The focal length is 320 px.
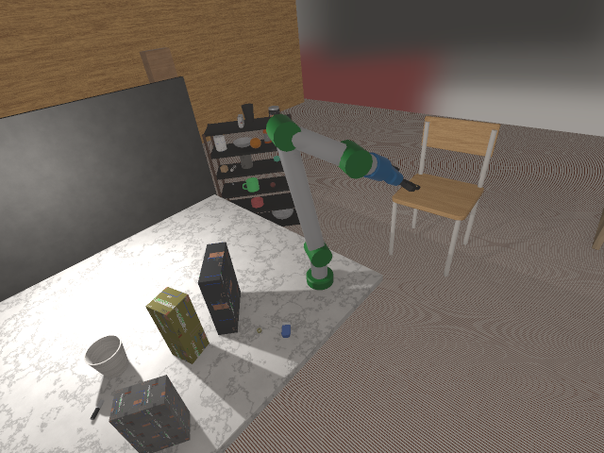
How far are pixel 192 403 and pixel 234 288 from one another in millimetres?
319

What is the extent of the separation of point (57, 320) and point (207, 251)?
1.954 feet

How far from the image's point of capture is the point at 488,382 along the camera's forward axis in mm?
1451

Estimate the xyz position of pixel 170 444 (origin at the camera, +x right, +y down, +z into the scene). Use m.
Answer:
(-0.288, 0.477, 0.692)

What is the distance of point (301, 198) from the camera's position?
843 millimetres

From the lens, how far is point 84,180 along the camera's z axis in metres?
1.200

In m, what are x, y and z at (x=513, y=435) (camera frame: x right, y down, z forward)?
(0.854, 0.843, 1.273)

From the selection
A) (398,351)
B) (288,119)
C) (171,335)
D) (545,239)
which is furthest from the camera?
(545,239)

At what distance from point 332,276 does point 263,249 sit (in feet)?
1.085

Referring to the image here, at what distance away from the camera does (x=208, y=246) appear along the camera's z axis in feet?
3.037

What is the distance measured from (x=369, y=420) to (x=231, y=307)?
0.915 meters

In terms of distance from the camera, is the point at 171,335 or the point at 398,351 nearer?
the point at 171,335

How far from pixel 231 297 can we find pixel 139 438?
37.4 centimetres

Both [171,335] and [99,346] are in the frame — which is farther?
[99,346]

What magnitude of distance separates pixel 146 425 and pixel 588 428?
164.6cm

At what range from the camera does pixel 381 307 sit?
1858 mm

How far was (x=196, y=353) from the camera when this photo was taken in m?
0.866

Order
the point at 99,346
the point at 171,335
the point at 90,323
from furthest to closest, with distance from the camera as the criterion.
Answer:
1. the point at 90,323
2. the point at 99,346
3. the point at 171,335

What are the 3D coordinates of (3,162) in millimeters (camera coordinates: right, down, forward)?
(-961, -205, 1016)

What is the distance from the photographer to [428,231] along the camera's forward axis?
2.396m

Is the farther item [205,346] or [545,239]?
[545,239]

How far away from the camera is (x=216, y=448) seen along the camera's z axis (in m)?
0.687

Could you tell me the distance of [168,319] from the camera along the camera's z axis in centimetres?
75.2
